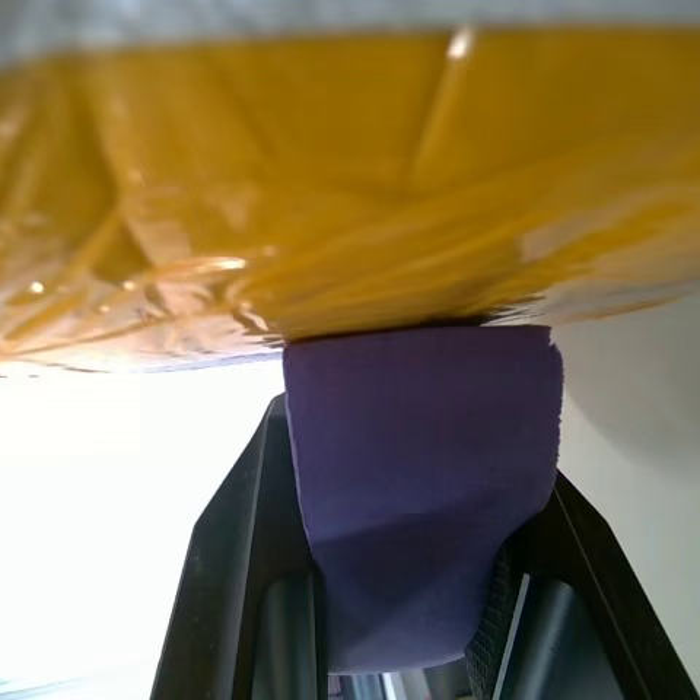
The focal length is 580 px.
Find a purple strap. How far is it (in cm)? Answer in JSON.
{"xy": [422, 439], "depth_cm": 6.1}
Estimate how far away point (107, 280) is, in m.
0.047
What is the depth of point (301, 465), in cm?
6.0
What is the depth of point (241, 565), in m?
0.059
